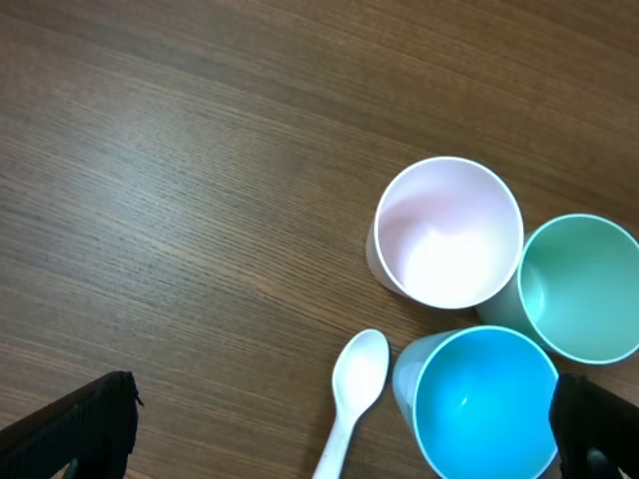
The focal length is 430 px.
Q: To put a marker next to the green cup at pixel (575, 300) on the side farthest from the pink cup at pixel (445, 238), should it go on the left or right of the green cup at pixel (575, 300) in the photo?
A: Right
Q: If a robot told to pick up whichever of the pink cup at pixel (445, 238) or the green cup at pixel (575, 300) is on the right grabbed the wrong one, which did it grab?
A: The pink cup
